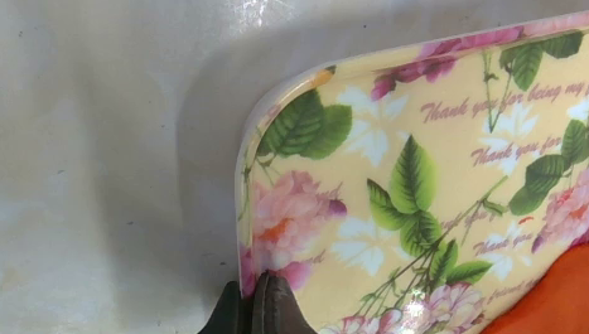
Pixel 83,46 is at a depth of 10cm.
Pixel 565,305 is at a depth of 21cm.
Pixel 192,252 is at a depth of 14cm.
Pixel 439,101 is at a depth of 15cm.
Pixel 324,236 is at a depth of 15cm.
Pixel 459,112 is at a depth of 15cm.
